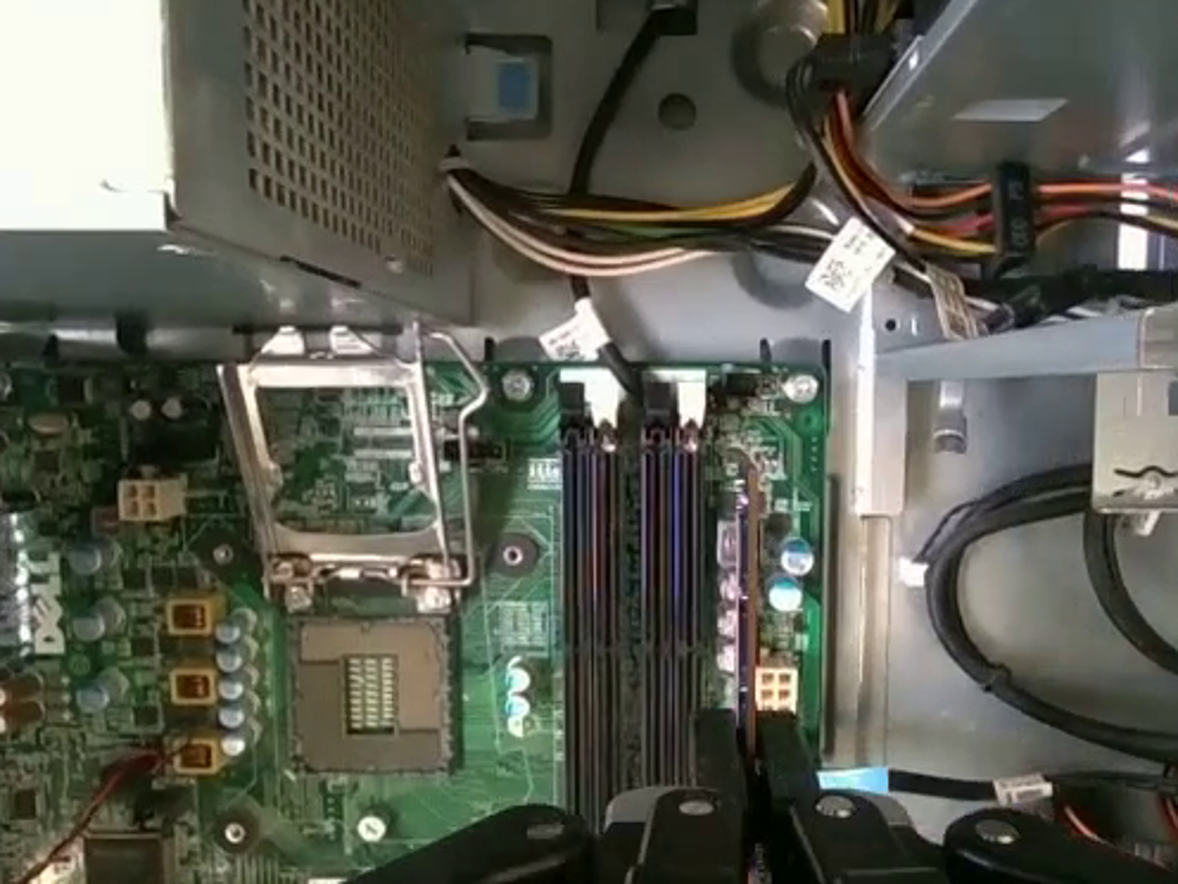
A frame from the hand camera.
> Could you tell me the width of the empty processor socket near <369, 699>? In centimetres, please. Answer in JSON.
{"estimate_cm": 3.8}
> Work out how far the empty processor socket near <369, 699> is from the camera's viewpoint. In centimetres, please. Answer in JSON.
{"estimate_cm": 24.3}
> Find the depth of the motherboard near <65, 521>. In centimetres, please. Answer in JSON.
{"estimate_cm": 23.7}
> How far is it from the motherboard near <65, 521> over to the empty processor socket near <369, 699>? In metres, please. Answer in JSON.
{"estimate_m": 0.089}
